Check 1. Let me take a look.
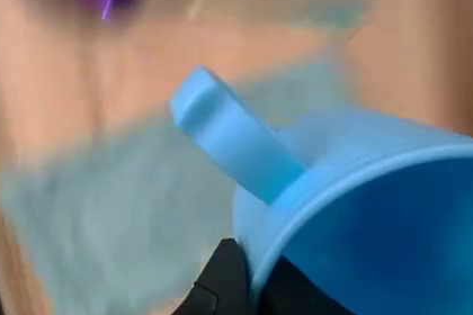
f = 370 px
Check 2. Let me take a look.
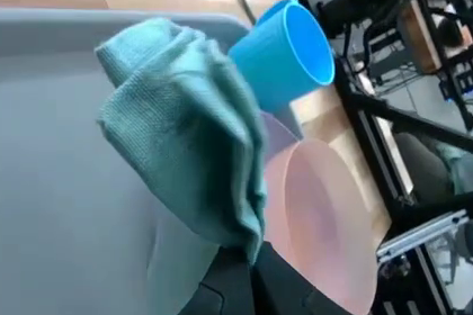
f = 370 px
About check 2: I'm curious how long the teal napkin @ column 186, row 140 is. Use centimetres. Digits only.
6.5
